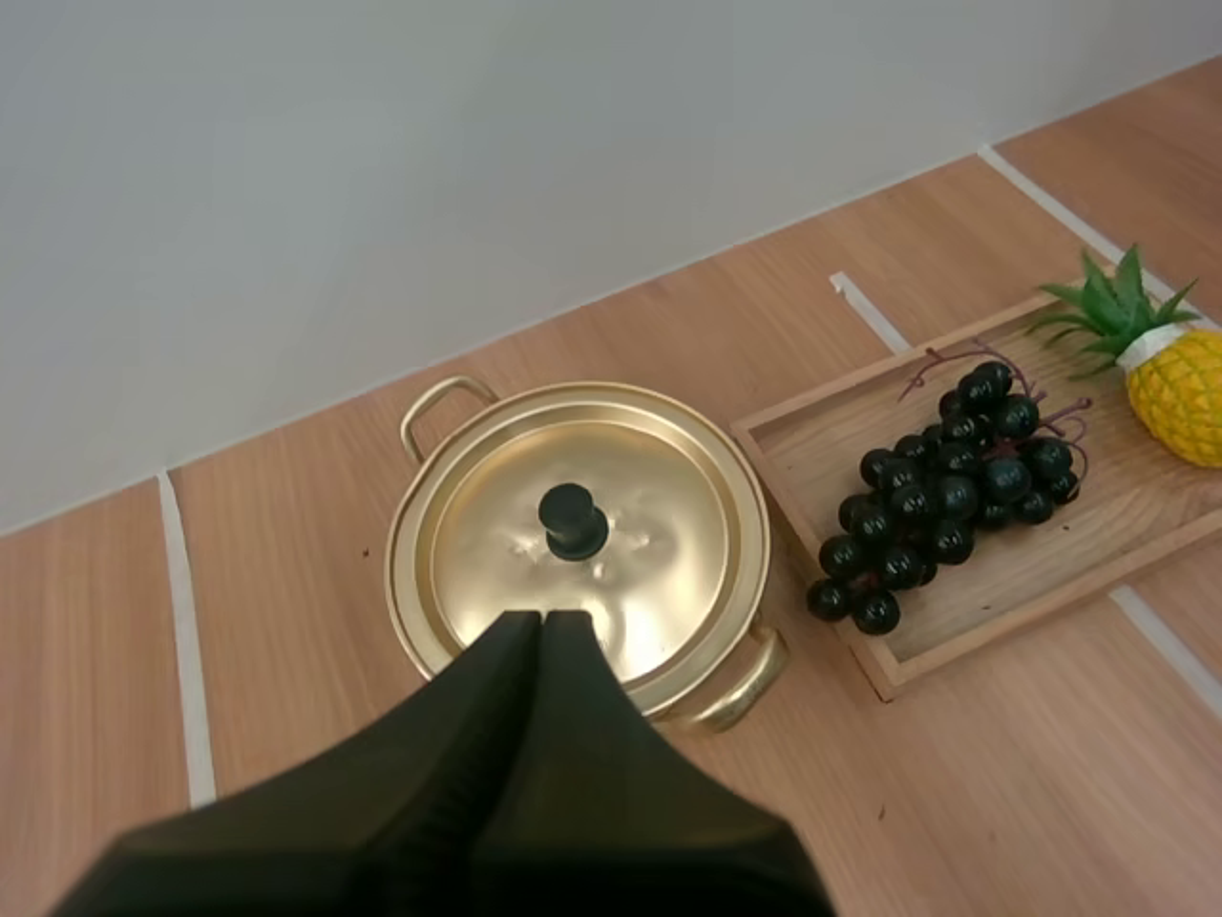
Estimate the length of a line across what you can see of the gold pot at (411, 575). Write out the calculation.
True size ≈ 16.9 cm
Opposite edges: (397, 507), (765, 576)
Apparent size = √((765 - 397)² + (576 - 507)²) = 374 px
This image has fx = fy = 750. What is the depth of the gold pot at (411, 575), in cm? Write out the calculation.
Distance from the camera = focal length × true size / apparent size = 750 × 16.9 / 374 = 33.9 cm
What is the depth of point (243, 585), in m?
0.42
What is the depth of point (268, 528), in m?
0.44
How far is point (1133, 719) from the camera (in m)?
0.33
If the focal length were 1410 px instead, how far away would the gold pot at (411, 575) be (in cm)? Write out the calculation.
Distance from the camera = focal length × true size / apparent size = 1410 × 16.9 / 374 = 63.7 cm
